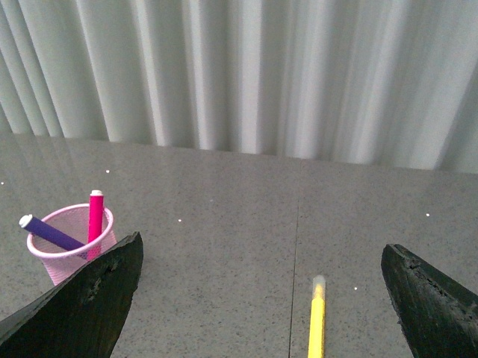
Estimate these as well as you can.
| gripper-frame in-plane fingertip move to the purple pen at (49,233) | 20.8 cm to the left, 13.2 cm down. |
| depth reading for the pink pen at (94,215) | 33.0 cm. |
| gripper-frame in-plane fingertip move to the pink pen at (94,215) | 17.0 cm to the left, 12.8 cm down. |
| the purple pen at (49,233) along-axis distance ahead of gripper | 16.5 cm. |
